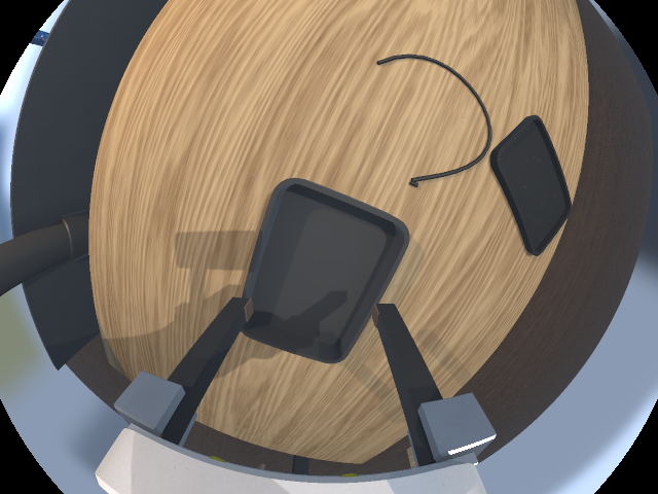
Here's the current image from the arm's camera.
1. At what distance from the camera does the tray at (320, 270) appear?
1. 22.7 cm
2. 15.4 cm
1
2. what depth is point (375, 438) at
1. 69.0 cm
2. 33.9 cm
2
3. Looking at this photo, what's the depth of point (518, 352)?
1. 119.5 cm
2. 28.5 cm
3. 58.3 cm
1
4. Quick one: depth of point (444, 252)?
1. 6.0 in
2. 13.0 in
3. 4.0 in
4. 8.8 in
4
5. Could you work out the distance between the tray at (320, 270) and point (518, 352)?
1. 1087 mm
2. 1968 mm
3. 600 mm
2
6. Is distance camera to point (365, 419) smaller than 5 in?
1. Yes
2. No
2
